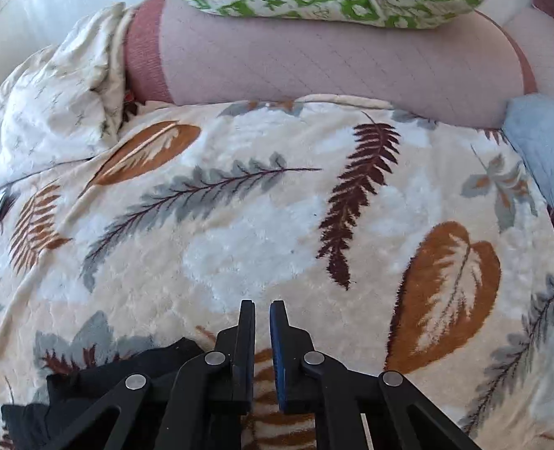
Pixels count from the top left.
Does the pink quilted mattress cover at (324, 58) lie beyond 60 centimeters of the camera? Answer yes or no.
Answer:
no
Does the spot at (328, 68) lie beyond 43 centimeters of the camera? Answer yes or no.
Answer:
no
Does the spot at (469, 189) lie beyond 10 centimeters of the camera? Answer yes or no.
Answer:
yes
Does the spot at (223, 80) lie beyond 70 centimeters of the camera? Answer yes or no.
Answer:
no
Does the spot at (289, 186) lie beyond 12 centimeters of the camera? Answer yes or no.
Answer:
yes
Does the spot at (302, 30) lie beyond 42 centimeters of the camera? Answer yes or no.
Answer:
no
